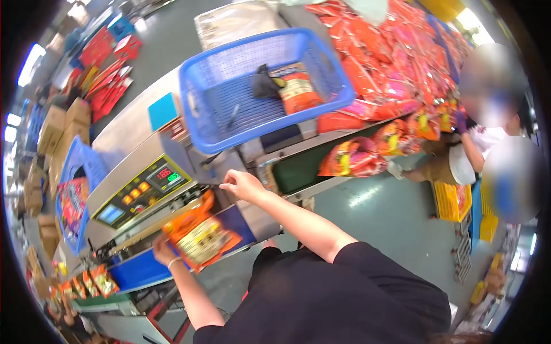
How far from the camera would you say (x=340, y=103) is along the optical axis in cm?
52.4

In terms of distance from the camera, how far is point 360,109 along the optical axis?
2.069 ft

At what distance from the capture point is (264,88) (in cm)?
66.3

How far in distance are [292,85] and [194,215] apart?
2.010 ft

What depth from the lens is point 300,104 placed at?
65.4 centimetres

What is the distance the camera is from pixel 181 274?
40.1 centimetres

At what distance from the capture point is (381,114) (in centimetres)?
61.8

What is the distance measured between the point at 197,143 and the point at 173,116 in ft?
0.81

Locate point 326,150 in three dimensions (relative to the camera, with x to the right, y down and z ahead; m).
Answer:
(0.214, -0.097, 0.697)

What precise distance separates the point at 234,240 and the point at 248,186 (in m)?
0.19

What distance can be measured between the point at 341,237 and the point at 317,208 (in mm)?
1091

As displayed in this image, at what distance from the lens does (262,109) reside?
27.91 inches

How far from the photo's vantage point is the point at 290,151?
2.164 feet

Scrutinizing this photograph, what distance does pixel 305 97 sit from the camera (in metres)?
0.66

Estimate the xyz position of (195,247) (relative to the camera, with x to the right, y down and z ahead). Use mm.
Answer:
(-241, 223, 469)

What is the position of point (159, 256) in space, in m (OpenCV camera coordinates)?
(-0.377, 0.274, 0.445)

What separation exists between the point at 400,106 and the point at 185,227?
3.239 feet
